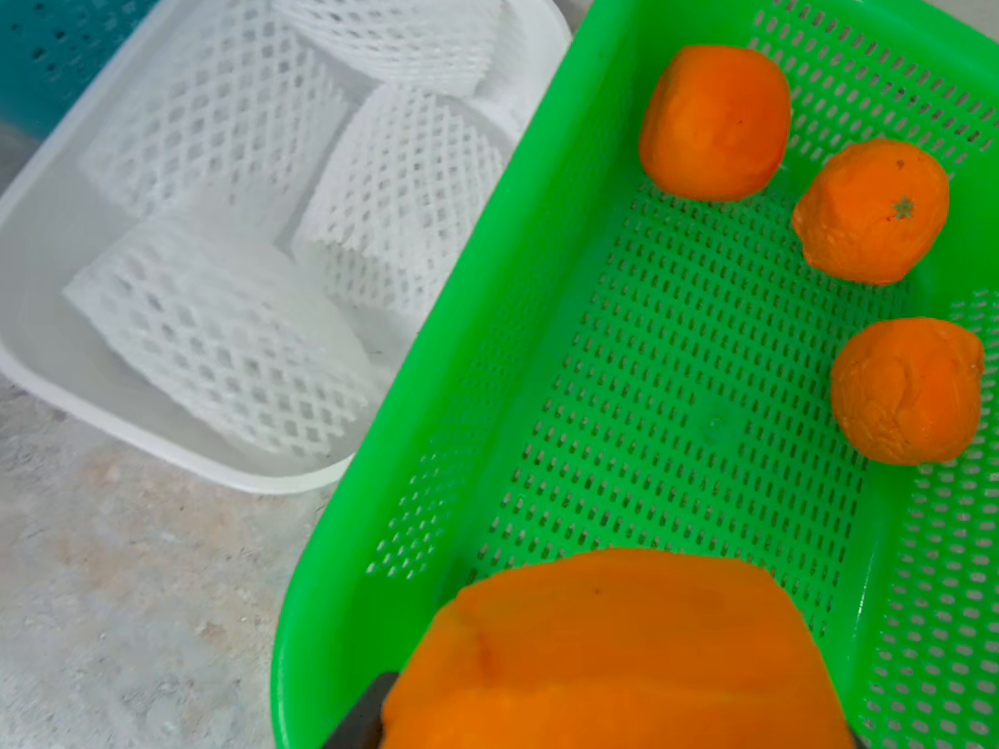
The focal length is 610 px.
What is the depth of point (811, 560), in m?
0.31
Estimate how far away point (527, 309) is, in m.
0.27
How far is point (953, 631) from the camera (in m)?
0.26
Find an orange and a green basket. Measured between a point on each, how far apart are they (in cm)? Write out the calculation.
Orange: at (715, 128), depth: about 29.2 cm
Green basket: at (606, 405), depth: about 31.3 cm
Offset in the image plane: about 13.5 cm
Depth offset = 31.3 - 29.2 = 2.1 cm
Straight-line distance = sqrt(offset in the image plane^2 + depth offset^2) = sqrt(13.5^2 + 2.1^2) = 13.7 cm
